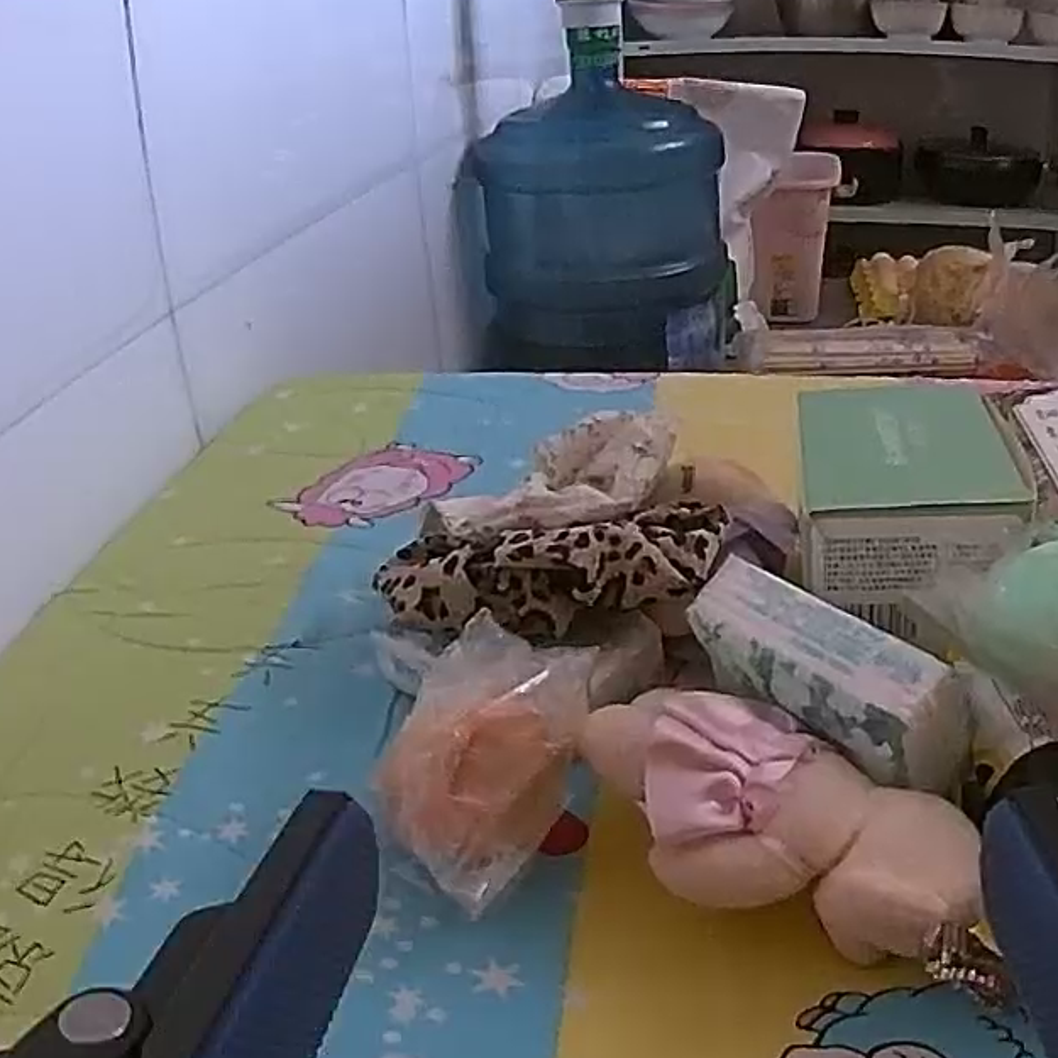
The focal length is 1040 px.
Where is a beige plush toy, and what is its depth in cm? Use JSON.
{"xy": [755, 811], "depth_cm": 21.8}
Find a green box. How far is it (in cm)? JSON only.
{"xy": [914, 490], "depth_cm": 28.3}
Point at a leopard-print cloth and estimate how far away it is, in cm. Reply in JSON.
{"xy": [539, 581], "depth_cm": 28.4}
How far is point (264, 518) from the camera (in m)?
0.426
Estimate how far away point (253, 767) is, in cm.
28.7
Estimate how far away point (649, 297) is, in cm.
104.4
